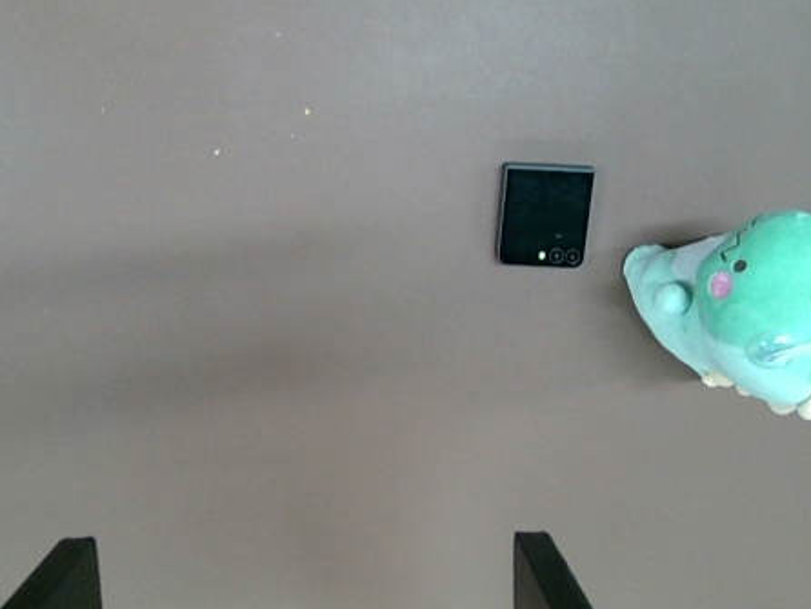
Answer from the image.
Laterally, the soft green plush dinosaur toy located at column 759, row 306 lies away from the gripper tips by 26.2 centimetres right.
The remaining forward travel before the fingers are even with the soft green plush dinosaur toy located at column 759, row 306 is 26.6 centimetres.
